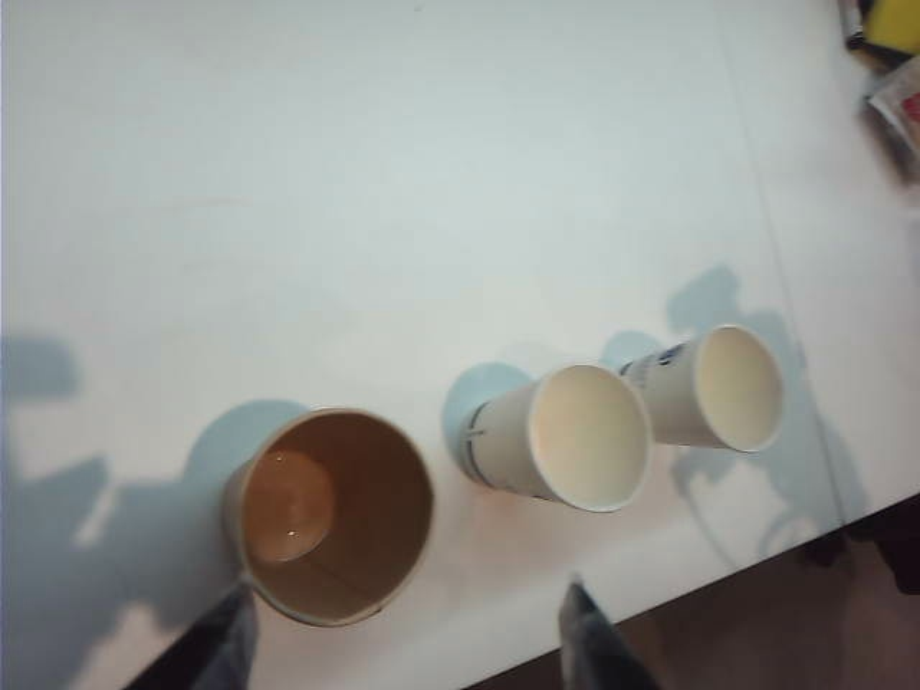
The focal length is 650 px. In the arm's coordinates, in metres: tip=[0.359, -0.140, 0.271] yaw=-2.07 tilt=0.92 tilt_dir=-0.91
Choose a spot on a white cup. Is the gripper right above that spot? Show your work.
White cup: pixel (567, 439)
Where the gripper would land: (201, 568)
Gap right in the picture: about 0.152 m
Gap up in the picture: about 0.064 m
Picture right, in the arm's axes = (cos(yaw), sin(yaw)) = (cos(-2.07), sin(-2.07)) = (-0.479, -0.878)
Picture up, in the arm's axes = (-sin(yaw), cos(yaw)) = (0.878, -0.479)
Move = gap right * picture right + gap up * picture up = 0.152 * (-0.479, -0.878) + 0.064 * (0.878, -0.479) = (-0.017, -0.164) m
New position = tip + move = (0.359, -0.140) + (-0.017, -0.164) = (0.342, -0.304) m
Distance to move = sqrt((-0.017)^2 + (-0.164)^2) = 0.165 m
Lined up (within 0.02 m)? 0.165 >= 0.02, so no
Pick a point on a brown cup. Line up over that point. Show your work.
Brown cup: pixel (360, 496)
Where the gripper would land: (201, 568)
Gap right in the picture: about 0.061 m
Gap up in the picture: about 0.034 m
Picture right, in the arm's axes = (cos(yaw), sin(yaw)) = (cos(-2.07), sin(-2.07)) = (-0.479, -0.878)
Picture up, in the arm's axes = (-sin(yaw), cos(yaw)) = (0.878, -0.479)
Move = gap right * picture right + gap up * picture up = 0.061 * (-0.479, -0.878) + 0.034 * (0.878, -0.479) = (0.001, -0.070) m
New position = tip + move = (0.359, -0.140) + (0.001, -0.070) = (0.360, -0.210) m
Distance to move = sqrt(0.001^2 + (-0.070)^2) = 0.070 m
Lined up to begin with (within 0.02 m)? 0.070 >= 0.02, so no
